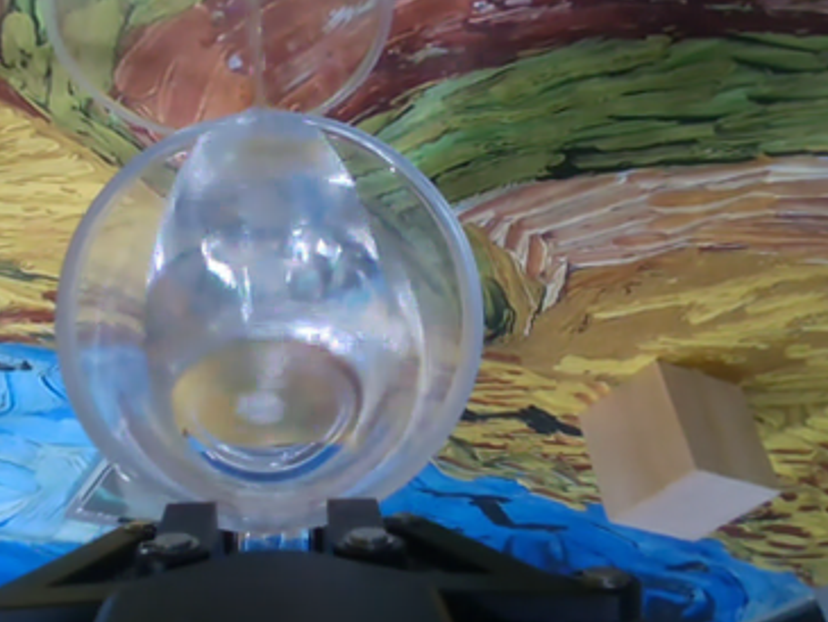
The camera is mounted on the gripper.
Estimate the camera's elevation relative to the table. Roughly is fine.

Approx. 27 centimeters

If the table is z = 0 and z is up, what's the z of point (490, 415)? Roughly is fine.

Approx. 0 centimeters

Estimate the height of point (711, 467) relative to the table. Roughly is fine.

Approx. 6 centimeters

